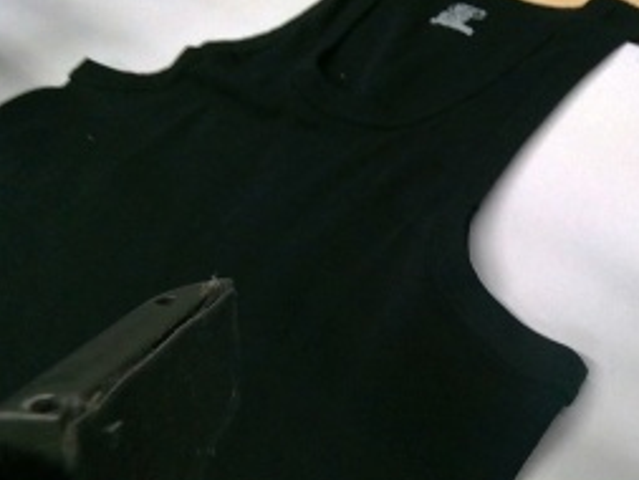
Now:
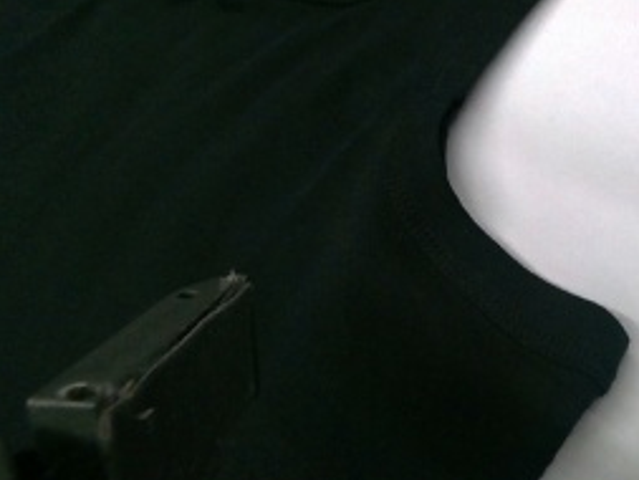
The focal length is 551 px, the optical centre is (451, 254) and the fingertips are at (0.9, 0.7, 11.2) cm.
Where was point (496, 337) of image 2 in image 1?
[500, 366]
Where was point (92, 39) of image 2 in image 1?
[199, 142]
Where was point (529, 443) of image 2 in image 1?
[517, 439]
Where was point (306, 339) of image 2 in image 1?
[371, 368]
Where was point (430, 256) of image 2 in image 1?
[458, 313]
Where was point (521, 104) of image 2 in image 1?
[519, 209]
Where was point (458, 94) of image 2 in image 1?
[476, 200]
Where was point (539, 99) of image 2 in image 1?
[531, 206]
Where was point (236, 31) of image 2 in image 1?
[311, 144]
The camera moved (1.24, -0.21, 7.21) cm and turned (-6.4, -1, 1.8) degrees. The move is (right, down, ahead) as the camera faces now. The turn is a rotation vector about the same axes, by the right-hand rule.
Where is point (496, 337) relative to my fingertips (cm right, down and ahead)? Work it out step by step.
Same point in image 1: (500, 366)
Lens distortion: small
Without the rotation = (500, 366) rotated by (6.4, 1, -1.8) degrees = (511, 302)
Parallax in y = 302 − 337 = -35 px
Pixels from centre = 302 − 254 = 48 px
Depth = (focal length × move down − pixels from centre × move ahead) ÷ parallax = (551 × (-0.21) − 48 × 7.21) ÷ (-35) = (-115.71 − 346.08) ÷ (-35) = -461.79 ÷ (-35) = 13.2 cm
Right of the camera = (x − centre x) × depth ÷ focal length = (496 − 451) × 13.2 ÷ 551 = 1.1 cm
Down from the camera = (y − centre y) × depth ÷ focal length = (337 − 254) × 13.2 ÷ 551 = 2.0 cm
From the fingertips = (right, down, depth) − fingertips = (1.1, 2.0, 13.2) − (0.9, 0.7, 11.2) = (0.2, 1.3, 2.0) cm
If I closed now, would that point be between the fingertips? no
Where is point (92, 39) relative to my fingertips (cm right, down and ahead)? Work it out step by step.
Same point in image 1: (199, 142)
Lens distortion: small
Without the rotation = (199, 142) rotated by (6.4, 1, -1.8) degrees = (199, 85)
Parallax in x = 199 − 92 = 107 px
Pixels from centre = 199 − 451 = -252 px
Depth = (focal length × move right − pixels from centre × move ahead) ÷ parallax = (551 × 1.24 − (-252) × 7.21) ÷ 107 = (683.24 − (-1816.92)) ÷ 107 = 2500.16 ÷ 107 = 23.4 cm
Right of the camera ≈ -15.4 cm
Down from the camera ≈ -9.3 cm
From the fingertips = (right, down, depth) − fingertips = (-15.4, -9.3, 23.4) − (0.9, 0.7, 11.2) = (-16.3, -10.0, 12.2) cm
If I closed now, would that point be between the fingertips? no
